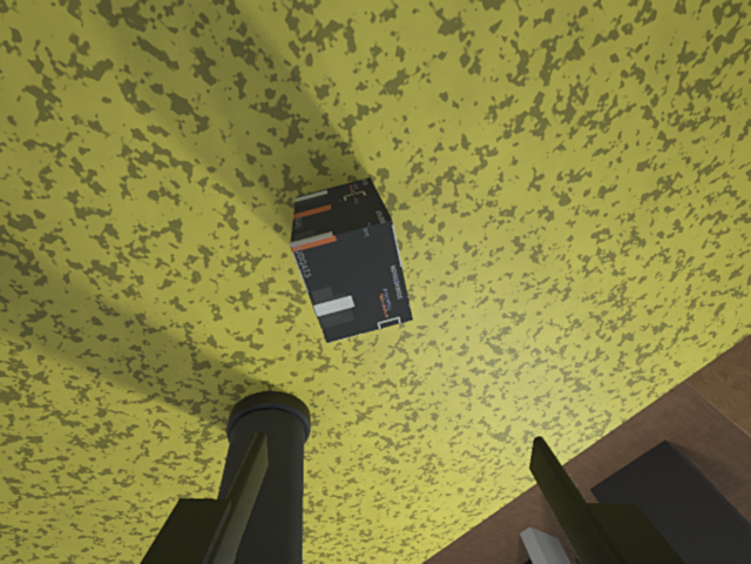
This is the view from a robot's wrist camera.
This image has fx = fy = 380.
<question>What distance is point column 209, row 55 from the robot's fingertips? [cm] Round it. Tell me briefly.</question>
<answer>About 27 cm from point column 209, row 55.</answer>
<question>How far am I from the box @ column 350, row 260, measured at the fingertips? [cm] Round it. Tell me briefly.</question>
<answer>Looks like 12 cm.</answer>
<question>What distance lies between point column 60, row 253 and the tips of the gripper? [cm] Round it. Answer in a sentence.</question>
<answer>The fingertips are 32 cm from point column 60, row 253.</answer>
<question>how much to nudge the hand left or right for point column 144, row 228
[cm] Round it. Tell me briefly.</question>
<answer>Roughly 19 cm left for point column 144, row 228.</answer>
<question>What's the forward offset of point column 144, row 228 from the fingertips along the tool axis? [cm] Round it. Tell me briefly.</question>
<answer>18 cm.</answer>
